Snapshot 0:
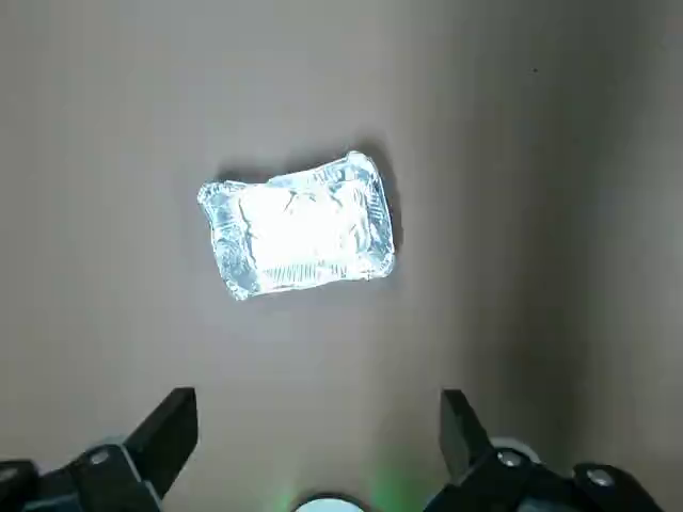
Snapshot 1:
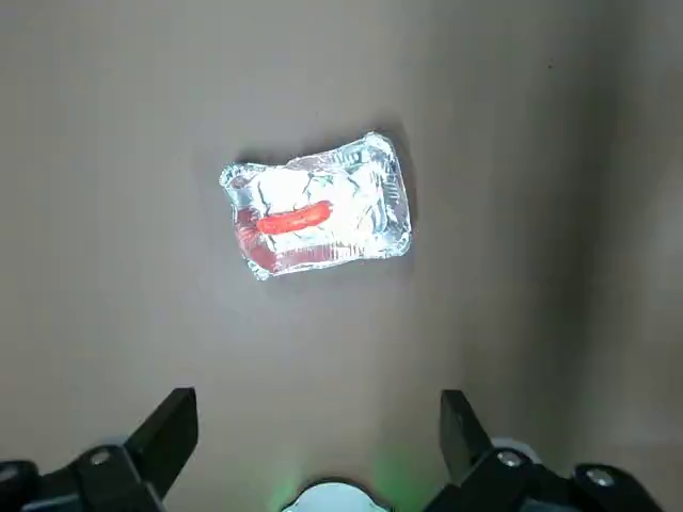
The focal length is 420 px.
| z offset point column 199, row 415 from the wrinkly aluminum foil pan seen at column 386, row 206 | 108 millimetres. |
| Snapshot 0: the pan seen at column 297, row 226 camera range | 543 millimetres. |
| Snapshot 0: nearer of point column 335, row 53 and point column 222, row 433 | Point column 335, row 53. |
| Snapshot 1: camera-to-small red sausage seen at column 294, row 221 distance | 564 millimetres. |
